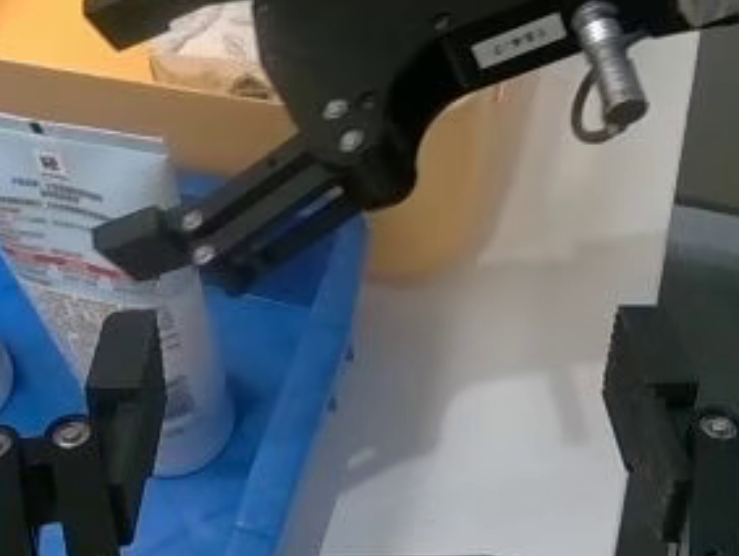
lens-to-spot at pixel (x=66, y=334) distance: 33cm.
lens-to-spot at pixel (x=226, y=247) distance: 23cm.
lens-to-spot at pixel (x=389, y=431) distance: 40cm.
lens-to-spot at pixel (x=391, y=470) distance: 39cm.
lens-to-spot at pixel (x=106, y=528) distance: 14cm.
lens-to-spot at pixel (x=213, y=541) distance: 37cm.
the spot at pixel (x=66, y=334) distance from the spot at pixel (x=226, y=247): 12cm.
